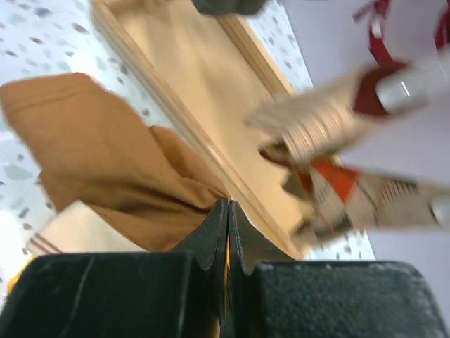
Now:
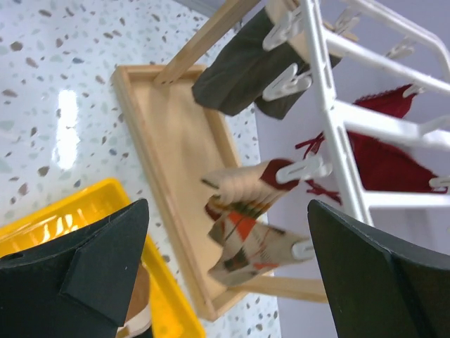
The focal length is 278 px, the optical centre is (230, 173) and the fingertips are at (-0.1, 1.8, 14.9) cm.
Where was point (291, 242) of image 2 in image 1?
[428, 198]
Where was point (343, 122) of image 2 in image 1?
out of view
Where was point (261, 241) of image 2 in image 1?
[372, 200]
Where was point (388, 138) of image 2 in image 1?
out of view
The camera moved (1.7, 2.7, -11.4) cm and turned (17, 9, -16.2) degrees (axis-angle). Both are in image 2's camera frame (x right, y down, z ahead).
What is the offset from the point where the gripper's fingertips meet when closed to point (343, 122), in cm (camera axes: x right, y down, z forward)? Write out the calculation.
Match in image 1: out of view, so can't triangulate
Depth by eye ≈ 27.0 cm
Right of the camera = (x - centre x) × depth / focal length = (343 - 230) × 27.0 / 278 = 11.0 cm
Down from the camera = (y - centre y) × depth / focal length = (122 - 173) × 27.0 / 278 = -5.0 cm
Offset = (right, down, depth) - fingertips = (11.0, -5.0, 27.0) - (-0.1, 1.8, 14.9) = (11.1, -6.8, 12.1) cm
Between the fingers? no
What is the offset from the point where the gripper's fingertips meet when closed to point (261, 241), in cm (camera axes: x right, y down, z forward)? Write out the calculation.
Match in image 1: (372, 200)
Lens distortion: small
Without the rotation = (372, 200) rotated by (-17, -9, 16.2) degrees = (306, 318)
Shift in y = 318 - 241 = 77 px
Pixels from centre = 318 - 173 = 145 px
Depth = (focal length × move down - pixels from centre × move ahead) / shift = (278 × 2.7 - 145 × (-11.4)) / 77 = (750.6 - (-1653)) / 77 = 2403.6 / 77 = 31.2 cm
Right of the camera = (x - centre x) × depth / focal length = (261 - 230) × 31.2 / 278 = 3.5 cm
Down from the camera = (y - centre y) × depth / focal length = (241 - 173) × 31.2 / 278 = 7.6 cm
Offset = (right, down, depth) - fingertips = (3.5, 7.6, 31.2) - (-0.1, 1.8, 14.9) = (3.6, 5.8, 16.3) cm
Between the fingers? no
